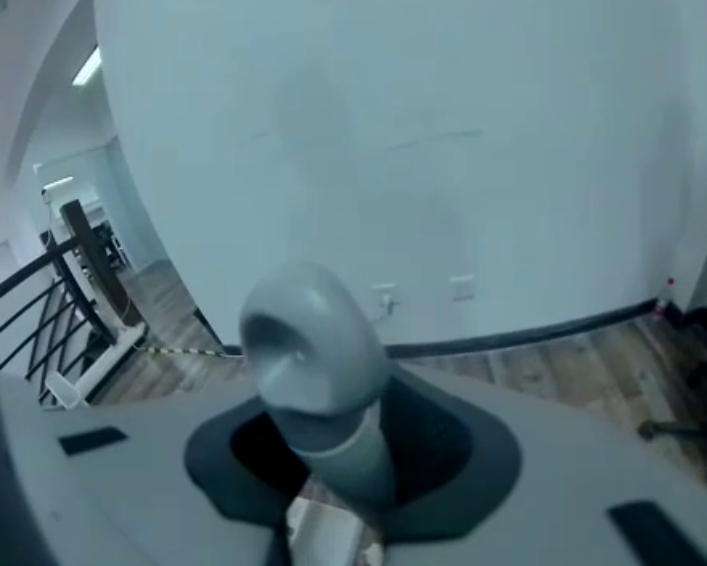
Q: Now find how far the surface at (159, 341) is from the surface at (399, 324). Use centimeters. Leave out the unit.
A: 198.8
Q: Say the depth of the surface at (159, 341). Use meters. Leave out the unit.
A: 1.758
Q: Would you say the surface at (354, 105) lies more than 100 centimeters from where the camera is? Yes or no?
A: No.
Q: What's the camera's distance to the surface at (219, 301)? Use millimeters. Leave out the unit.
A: 1169
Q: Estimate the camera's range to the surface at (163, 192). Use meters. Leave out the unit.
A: 0.857
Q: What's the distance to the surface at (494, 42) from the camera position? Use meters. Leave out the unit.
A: 0.391
